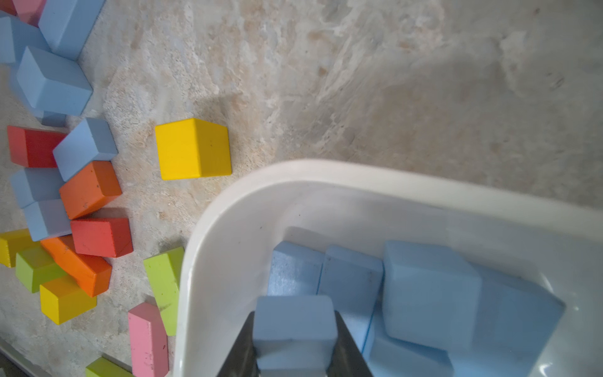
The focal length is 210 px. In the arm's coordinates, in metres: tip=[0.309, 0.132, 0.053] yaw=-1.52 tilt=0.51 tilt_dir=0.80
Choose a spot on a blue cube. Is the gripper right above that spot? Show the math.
Blue cube: at (294, 321)
Going straight down, the gripper lands at: (293, 320)
Offset right in the image ~ 0.008 m
Offset up in the image ~ 0.015 m
Image right, in the arm's axes = (cos(yaw), sin(yaw)) = (cos(-1.52), sin(-1.52)) = (0.051, -0.999)
Image up, in the arm's axes = (-sin(yaw), cos(yaw)) = (0.999, 0.051)
Move = offset right * image right + offset up * image up = 0.008 * (0.051, -0.999) + 0.015 * (0.999, 0.051) = (0.015, -0.007) m
Target = tip + move = (0.309, 0.132) + (0.015, -0.007) = (0.324, 0.125) m
Distance to move = sqrt(0.015**2 + (-0.007)**2) = 0.017 m
Lined up (within 0.02 m)? 0.017 < 0.02, so yes
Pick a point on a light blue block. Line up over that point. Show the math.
Light blue block: at (352, 271)
Going straight down, the gripper lands at: (293, 320)
Offset right in the image ~ 0.023 m
Offset up in the image ~ 0.016 m
Image right, in the arm's axes = (cos(yaw), sin(yaw)) = (cos(-1.52), sin(-1.52)) = (0.051, -0.999)
Image up, in the arm's axes = (-sin(yaw), cos(yaw)) = (0.999, 0.051)
Move = offset right * image right + offset up * image up = 0.023 * (0.051, -0.999) + 0.016 * (0.999, 0.051) = (0.017, -0.022) m
Target = tip + move = (0.309, 0.132) + (0.017, -0.022) = (0.326, 0.110) m
Distance to move = sqrt(0.017**2 + (-0.022)**2) = 0.028 m
Lined up to begin with (within 0.02 m)? 0.028 >= 0.02, so no
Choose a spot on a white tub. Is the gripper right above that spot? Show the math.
White tub: at (315, 203)
Going straight down, the gripper lands at: (293, 320)
Offset right in the image ~ -0.001 m
Offset up in the image ~ 0.046 m
Image right, in the arm's axes = (cos(yaw), sin(yaw)) = (cos(-1.52), sin(-1.52)) = (0.051, -0.999)
Image up, in the arm's axes = (-sin(yaw), cos(yaw)) = (0.999, 0.051)
Move = offset right * image right + offset up * image up = -0.001 * (0.051, -0.999) + 0.046 * (0.999, 0.051) = (0.046, 0.003) m
Target = tip + move = (0.309, 0.132) + (0.046, 0.003) = (0.355, 0.135) m
Distance to move = sqrt(0.046**2 + 0.003**2) = 0.046 m
Lined up (within 0.02 m)? 0.046 >= 0.02, so no
